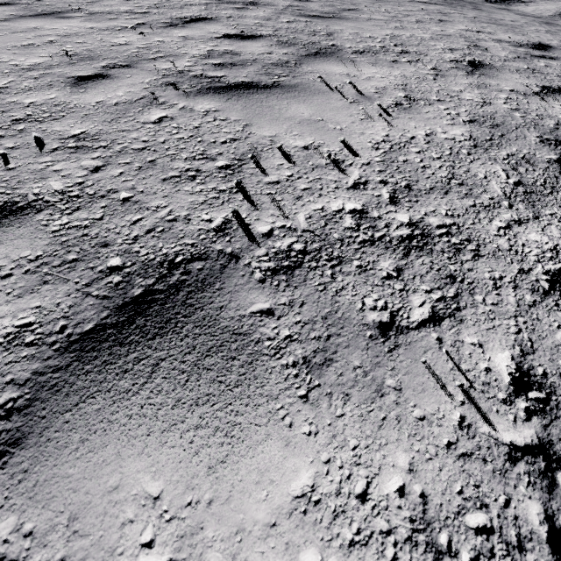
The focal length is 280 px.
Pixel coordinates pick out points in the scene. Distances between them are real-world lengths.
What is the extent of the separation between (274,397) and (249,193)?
1172 millimetres

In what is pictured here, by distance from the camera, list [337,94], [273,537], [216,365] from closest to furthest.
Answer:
[273,537]
[216,365]
[337,94]

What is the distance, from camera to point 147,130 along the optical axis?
2066 millimetres

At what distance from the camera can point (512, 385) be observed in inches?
41.0

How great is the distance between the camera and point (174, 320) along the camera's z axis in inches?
44.4

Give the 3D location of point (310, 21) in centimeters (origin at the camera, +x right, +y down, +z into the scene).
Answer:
(52, -447, 484)

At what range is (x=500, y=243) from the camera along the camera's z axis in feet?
5.01

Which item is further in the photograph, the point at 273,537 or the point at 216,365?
the point at 216,365

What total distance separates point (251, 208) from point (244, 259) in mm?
386

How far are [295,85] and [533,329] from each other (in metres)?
2.89

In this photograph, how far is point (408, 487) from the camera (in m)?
0.83

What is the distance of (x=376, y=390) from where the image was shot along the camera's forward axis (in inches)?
39.4

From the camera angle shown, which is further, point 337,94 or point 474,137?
point 337,94

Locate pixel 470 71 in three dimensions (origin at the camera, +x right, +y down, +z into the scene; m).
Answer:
(2.45, -2.70, 3.62)

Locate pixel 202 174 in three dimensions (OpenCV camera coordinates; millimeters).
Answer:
(-492, -662, 1759)

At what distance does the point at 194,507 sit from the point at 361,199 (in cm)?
163

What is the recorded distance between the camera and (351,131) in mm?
2242

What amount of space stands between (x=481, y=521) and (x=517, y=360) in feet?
1.97

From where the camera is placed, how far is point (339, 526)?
0.77 m

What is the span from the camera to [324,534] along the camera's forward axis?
0.76 meters

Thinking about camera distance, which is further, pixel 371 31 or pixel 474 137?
pixel 371 31

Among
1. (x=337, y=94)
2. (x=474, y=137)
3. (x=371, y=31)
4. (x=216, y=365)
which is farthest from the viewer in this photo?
(x=371, y=31)

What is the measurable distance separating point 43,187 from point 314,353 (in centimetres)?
176
